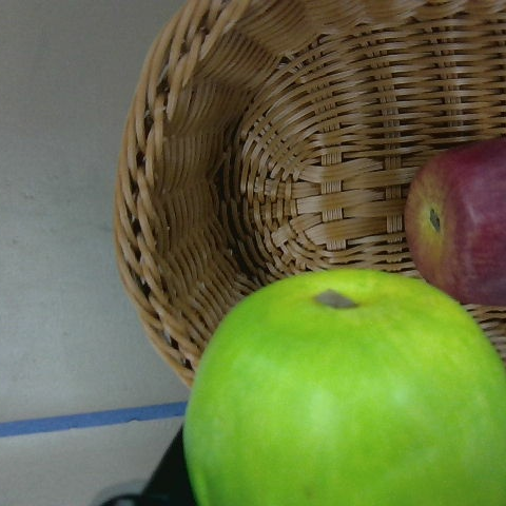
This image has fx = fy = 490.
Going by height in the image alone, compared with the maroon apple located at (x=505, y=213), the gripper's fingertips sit lower.
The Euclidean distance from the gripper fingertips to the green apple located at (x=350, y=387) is 4.2 cm.
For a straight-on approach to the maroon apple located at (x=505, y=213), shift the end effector 6.8 cm right and 6.9 cm up.
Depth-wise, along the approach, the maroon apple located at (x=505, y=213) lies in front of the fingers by 4.4 cm.
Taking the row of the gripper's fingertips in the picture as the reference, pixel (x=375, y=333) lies above it.
